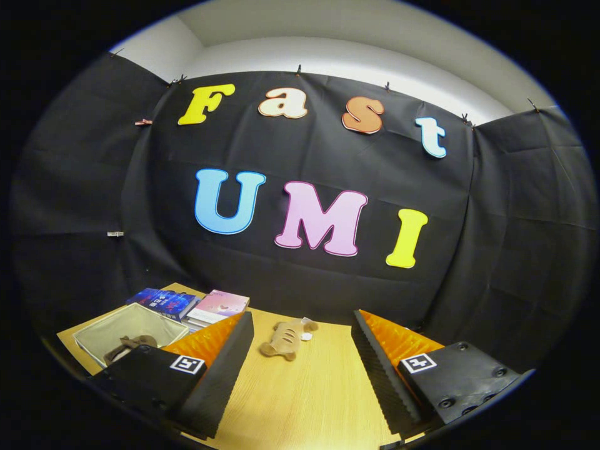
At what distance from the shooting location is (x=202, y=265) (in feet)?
2.914

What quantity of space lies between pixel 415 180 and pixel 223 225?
2.893 ft

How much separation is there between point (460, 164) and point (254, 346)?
4.151ft

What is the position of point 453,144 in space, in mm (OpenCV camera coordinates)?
(778, -492, 755)

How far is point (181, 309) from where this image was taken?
551 mm

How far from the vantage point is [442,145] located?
763 mm

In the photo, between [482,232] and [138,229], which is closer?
[482,232]

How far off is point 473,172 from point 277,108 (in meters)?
1.058

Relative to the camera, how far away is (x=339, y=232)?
813 mm

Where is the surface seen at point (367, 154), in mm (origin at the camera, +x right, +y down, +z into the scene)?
(284, -349, 799)

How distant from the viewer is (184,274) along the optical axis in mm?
945

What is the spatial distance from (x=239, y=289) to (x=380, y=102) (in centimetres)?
124.1

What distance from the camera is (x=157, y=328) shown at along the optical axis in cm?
34.9

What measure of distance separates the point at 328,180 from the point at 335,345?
2.350 ft

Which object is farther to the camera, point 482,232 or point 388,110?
point 388,110

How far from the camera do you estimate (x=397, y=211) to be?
31.23 inches

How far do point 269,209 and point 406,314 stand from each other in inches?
33.34

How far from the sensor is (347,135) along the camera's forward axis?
804 millimetres

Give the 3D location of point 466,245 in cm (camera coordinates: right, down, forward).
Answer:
(78.8, 10.5, 73.4)

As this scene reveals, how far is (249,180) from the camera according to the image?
2.767 feet
